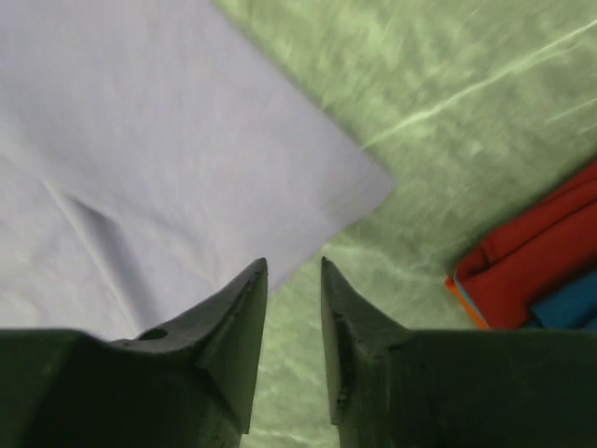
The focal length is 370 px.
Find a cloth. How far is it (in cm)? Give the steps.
Pixel: (173, 147)
Edges: (19, 168), (381, 168)
Span in pixels = 381 − 19 = 362 px
Real span ≈ 20.2 cm
Depth = focal length × real span ÷ span in pixels = 370 × 20.2 ÷ 362 = 20.6 cm
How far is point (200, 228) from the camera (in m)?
0.223
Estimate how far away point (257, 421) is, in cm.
30.1
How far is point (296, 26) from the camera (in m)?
0.186
